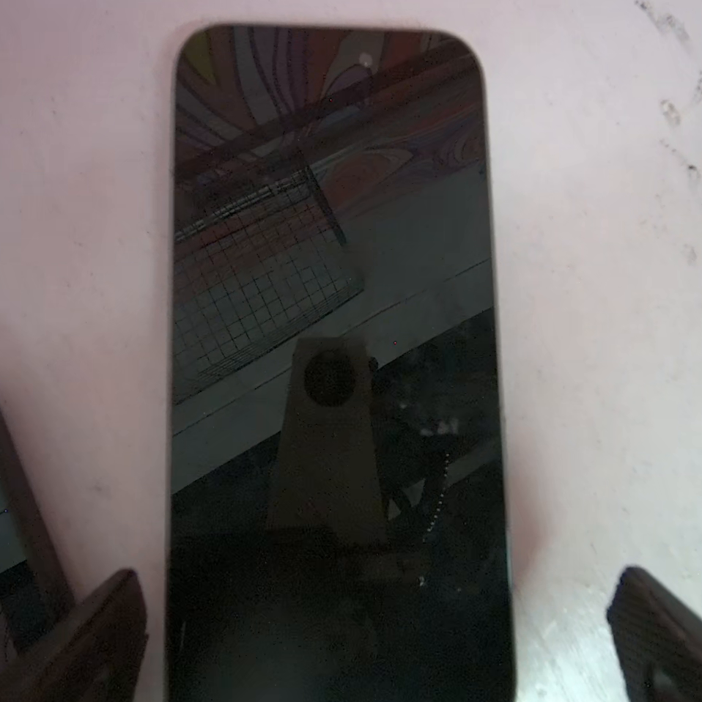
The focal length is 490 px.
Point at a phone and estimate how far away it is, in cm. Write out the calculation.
Location: (341, 634)
Opposite edges: (171, 398), (499, 391)
Apparent size = √((499 − 171)² + (398 − 391)²) = 328 px
Real size ≈ 7.1 cm
Depth = focal length × real size / apparent size = 490 × 7.1 / 328 = 10.6 cm
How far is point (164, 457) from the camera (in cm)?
10.7
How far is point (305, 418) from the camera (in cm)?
10.6
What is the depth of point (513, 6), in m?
0.132
